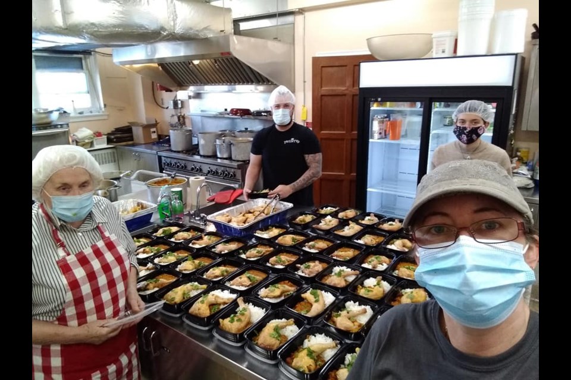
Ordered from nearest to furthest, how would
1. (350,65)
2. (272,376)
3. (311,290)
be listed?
(272,376)
(311,290)
(350,65)

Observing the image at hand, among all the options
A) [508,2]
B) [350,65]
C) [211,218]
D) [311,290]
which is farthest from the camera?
[350,65]

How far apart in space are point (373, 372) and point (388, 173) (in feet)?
13.2

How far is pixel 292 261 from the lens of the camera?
7.25 feet

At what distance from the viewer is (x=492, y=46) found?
134 inches

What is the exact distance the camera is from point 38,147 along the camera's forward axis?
520 centimetres

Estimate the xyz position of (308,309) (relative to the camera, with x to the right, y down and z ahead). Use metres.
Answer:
(0.11, 0.58, 1.79)

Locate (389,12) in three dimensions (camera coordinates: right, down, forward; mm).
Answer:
(1218, -2072, 4309)

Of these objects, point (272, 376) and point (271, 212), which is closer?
point (272, 376)

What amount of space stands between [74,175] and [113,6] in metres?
2.76

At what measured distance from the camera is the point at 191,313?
1.74m

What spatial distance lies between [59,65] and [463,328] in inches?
276

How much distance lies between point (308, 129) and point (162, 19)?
2106 millimetres

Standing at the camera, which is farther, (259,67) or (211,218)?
(259,67)

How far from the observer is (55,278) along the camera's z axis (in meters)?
1.55

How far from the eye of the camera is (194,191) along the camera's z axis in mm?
3191

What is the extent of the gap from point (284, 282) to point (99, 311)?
90 cm

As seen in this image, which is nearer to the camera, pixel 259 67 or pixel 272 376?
pixel 272 376

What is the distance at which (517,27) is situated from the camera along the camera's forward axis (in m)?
3.25

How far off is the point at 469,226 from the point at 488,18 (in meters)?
3.14

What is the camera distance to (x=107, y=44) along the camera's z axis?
164 inches

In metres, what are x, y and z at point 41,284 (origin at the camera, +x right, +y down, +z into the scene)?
(-1.01, 0.39, 1.53)

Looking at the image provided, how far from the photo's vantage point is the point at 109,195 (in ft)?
9.96
